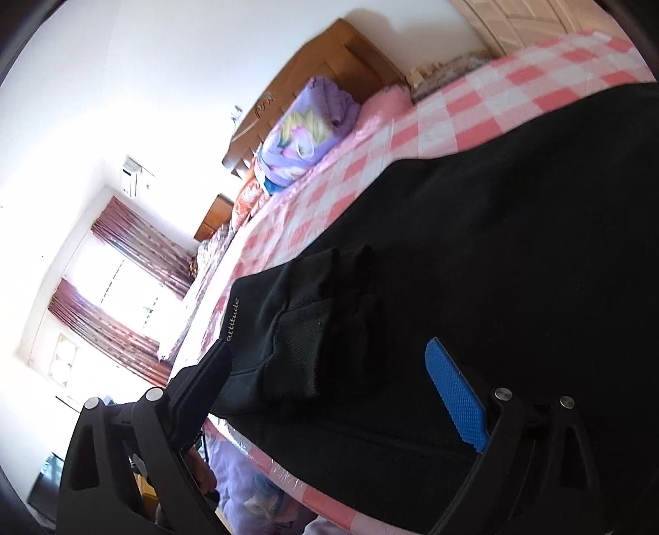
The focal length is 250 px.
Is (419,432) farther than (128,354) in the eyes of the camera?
No

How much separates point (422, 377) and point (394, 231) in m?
0.124

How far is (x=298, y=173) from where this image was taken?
1310mm

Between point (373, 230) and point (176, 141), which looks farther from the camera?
point (176, 141)

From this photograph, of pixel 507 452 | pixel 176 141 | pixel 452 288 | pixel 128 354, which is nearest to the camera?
pixel 507 452

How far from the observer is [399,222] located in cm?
21.2

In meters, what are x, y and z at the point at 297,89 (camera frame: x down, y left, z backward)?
(-1.256, 0.229, -1.392)

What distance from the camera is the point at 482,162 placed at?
0.158 meters

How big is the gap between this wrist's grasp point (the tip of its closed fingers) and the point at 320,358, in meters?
0.050

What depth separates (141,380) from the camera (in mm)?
2939

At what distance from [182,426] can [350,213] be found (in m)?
0.249

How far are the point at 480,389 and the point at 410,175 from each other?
0.203m

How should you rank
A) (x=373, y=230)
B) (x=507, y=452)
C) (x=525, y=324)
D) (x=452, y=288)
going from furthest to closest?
(x=373, y=230) → (x=452, y=288) → (x=525, y=324) → (x=507, y=452)

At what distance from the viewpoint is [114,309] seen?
3.022 meters

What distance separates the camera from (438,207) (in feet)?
0.590

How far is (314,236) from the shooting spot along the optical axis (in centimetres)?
39.6

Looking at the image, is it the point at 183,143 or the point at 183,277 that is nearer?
the point at 183,143

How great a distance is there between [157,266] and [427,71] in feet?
14.483

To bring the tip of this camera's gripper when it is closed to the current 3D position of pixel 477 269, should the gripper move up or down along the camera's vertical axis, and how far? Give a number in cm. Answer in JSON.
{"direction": "up", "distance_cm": 3.8}

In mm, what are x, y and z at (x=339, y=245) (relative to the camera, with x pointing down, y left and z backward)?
(-29, -9, -269)

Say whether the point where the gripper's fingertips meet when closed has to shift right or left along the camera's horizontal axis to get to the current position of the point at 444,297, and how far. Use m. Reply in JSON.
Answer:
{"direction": "right", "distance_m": 0.071}

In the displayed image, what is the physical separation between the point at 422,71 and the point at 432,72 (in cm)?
6.6

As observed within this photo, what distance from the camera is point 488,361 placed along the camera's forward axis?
0.365ft

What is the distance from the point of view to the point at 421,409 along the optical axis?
128 mm

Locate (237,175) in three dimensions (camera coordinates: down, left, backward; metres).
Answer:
(-0.968, 0.930, -2.282)

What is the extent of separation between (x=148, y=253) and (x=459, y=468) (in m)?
4.656

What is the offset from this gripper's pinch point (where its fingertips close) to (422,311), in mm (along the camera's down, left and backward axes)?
(-11, -60, -30)
